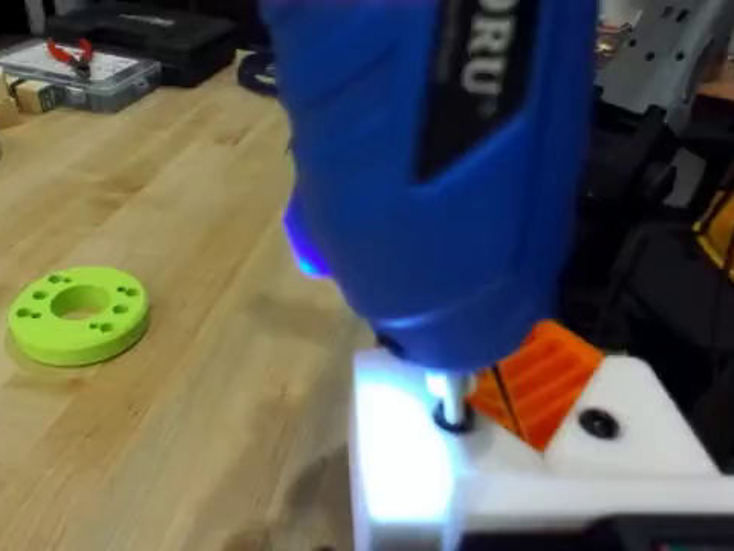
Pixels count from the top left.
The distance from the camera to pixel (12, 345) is 355 mm.
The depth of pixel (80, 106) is 663 mm.
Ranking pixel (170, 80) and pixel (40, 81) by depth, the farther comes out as pixel (170, 80).
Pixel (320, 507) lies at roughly 298 mm from the camera.
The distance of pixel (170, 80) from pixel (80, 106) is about 142 mm.
